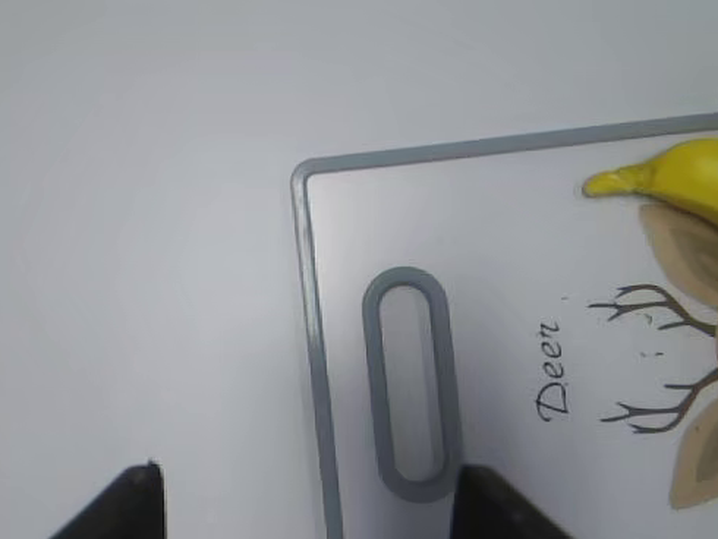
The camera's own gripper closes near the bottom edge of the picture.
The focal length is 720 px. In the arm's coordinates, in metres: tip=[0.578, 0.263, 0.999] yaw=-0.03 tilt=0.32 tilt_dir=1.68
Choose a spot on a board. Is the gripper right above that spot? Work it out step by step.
Board: pixel (475, 336)
Spot straight below the gripper: (321, 377)
Offset right in the image ≈ 0.072 m
Offset up in the image ≈ 0.021 m
Image right, in the arm's axes = (cos(yaw), sin(yaw)) = (cos(-0.03), sin(-0.03)) = (1.000, -0.030)
Image up, in the arm's axes = (-sin(yaw), cos(yaw)) = (0.030, 1.000)
Move = offset right × image right + offset up × image up = 0.072 × (1.000, -0.030) + 0.021 × (0.030, 1.000) = (0.073, 0.019) m
Target = tip + move = (0.578, 0.263) + (0.073, 0.019) = (0.651, 0.282) m
Length of the move = √(0.073² + 0.019²) = 0.075 m
Lined up (within 0.02 m)? 0.075 ≥ 0.02, so no
